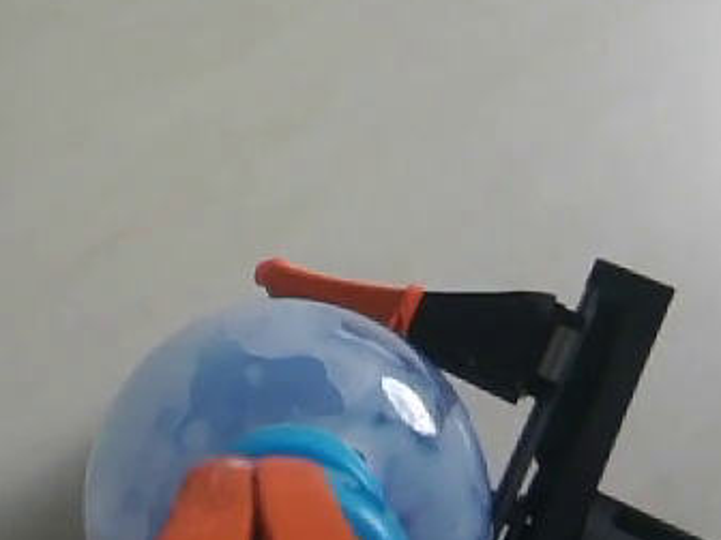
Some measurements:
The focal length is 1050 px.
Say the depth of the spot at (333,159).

17.3 inches.

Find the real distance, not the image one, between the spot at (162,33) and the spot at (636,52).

8.5 inches.

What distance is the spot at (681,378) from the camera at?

17.4 inches.

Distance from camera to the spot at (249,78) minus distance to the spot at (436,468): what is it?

9.4 inches.

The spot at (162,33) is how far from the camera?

17.3 inches.

